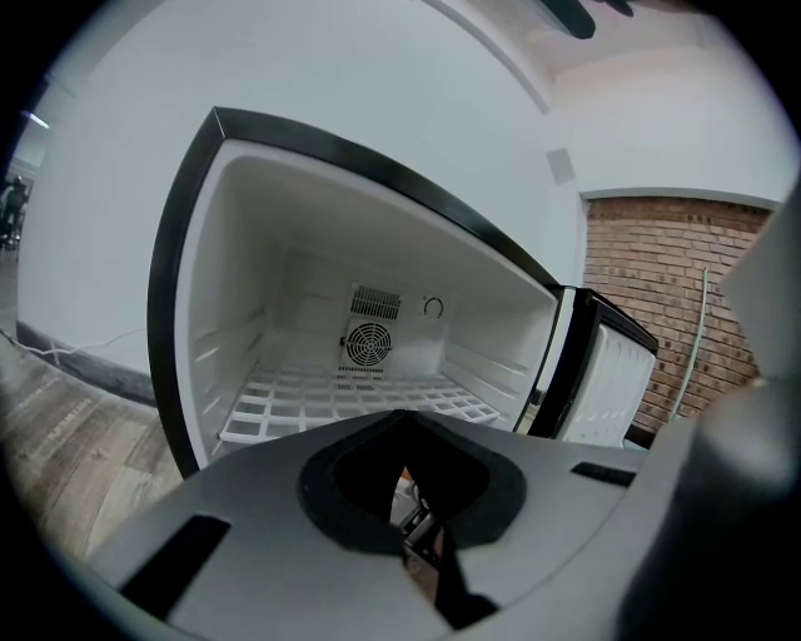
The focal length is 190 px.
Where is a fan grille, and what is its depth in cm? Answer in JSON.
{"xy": [369, 344], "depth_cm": 33.3}
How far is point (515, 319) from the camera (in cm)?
27.5
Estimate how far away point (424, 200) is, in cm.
11.4
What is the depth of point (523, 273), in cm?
17.8
